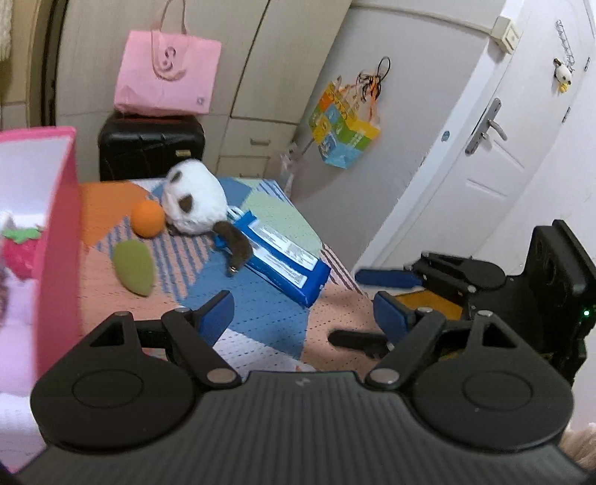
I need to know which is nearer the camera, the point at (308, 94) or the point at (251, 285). The point at (251, 285), by the look of it.
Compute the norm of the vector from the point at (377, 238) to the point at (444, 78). That's roughly 564mm.
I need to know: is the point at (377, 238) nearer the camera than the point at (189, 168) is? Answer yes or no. No
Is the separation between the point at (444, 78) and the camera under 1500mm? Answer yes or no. Yes
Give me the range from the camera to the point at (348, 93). Approximately 851mm.
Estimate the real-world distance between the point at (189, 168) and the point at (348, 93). About 746mm.
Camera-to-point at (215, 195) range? About 291mm from the camera.
